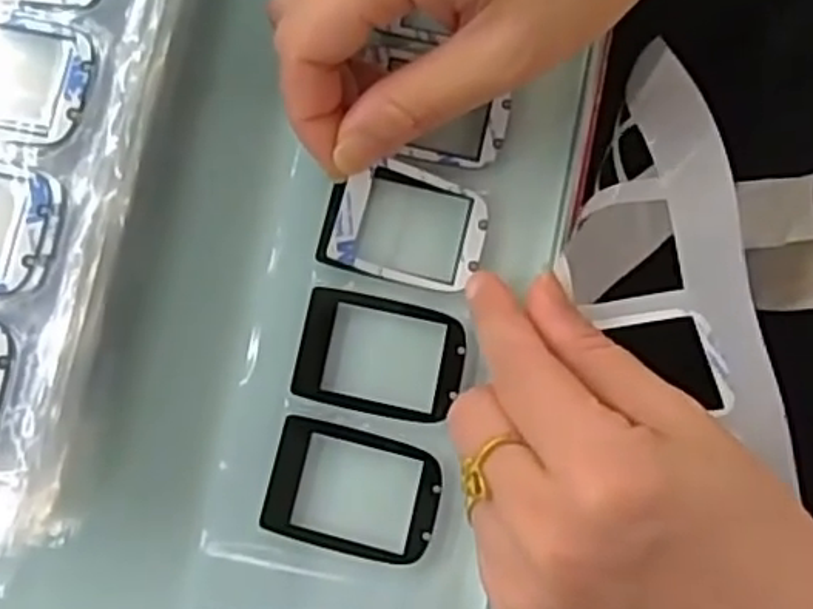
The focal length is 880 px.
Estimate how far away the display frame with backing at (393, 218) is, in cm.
27.6
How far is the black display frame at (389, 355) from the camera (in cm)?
27.6
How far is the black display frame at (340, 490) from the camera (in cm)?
26.8
